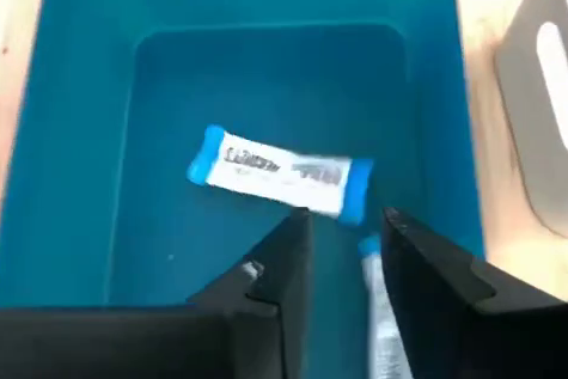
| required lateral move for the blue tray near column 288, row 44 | left |
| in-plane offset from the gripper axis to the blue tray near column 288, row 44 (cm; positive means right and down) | -3, -4 |
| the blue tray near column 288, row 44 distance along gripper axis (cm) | 15 |
